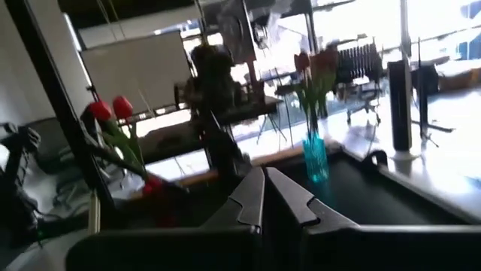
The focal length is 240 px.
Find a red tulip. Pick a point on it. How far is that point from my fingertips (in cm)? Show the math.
Where the fingertips would meet: pixel (268, 177), depth ≈ 10.9 cm
Red tulip: pixel (122, 106), depth ≈ 47.9 cm
Forward = object depth - fingertip depth = 47.9 - 10.9 = 37.0 cm
Right of the fingertips ≈ -25.2 cm
Down from the fingertips ≈ -7.6 cm
Total distance = √(forward² + right² + down²) = √(37.0² + (-25.2)² + (-7.6)²) = 45.4 cm
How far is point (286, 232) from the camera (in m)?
0.07
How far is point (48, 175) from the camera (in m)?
2.88
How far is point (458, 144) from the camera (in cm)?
237.2
